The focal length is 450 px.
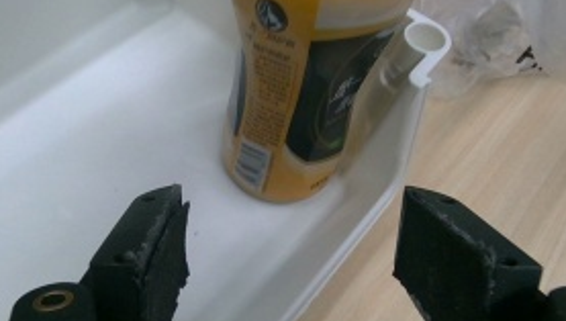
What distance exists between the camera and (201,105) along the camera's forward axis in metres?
0.25

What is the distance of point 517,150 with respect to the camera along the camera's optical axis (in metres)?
0.27

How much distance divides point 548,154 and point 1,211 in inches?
11.75

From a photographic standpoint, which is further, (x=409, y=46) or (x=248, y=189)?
(x=248, y=189)

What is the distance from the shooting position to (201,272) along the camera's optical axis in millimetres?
204

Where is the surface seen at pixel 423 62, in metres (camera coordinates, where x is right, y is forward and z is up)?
(0.054, 0.179, 0.038)

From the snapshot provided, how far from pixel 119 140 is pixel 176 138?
0.03 metres

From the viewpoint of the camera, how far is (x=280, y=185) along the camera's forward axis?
0.680ft

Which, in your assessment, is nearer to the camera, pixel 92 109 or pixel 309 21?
pixel 309 21

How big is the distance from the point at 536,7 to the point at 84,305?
23.6cm

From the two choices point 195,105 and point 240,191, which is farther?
point 195,105

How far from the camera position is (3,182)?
214mm

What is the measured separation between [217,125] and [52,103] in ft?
0.31

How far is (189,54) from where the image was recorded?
270 millimetres

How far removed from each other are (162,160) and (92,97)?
0.06 m

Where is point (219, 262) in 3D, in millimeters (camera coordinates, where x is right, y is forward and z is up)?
(-30, 207, -49)

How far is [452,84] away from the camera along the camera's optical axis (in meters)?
0.28

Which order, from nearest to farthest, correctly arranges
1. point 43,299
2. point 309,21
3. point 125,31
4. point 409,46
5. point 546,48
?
point 43,299 < point 309,21 < point 409,46 < point 546,48 < point 125,31

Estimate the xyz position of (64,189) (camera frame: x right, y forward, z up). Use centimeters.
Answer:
(-11.0, 21.6, -1.4)

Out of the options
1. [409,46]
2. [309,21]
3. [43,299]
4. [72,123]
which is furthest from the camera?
[72,123]

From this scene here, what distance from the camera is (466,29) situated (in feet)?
0.89

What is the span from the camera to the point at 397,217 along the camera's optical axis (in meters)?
0.23

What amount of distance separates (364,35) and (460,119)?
16.1 cm
